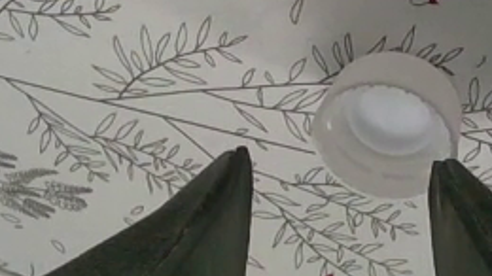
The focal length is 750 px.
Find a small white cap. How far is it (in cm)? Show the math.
Location: (388, 120)
Edge pixels: (352, 188), (427, 63)
Apparent span = √((427 - 352)² + (188 - 63)²) = 146 px
Actual span ≈ 3.2 cm
Depth = focal length · actual span / apparent span = 750 · 3.2 / 146 = 16.4 cm
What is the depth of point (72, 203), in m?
0.208
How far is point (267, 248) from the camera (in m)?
0.200
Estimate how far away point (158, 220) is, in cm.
10.5
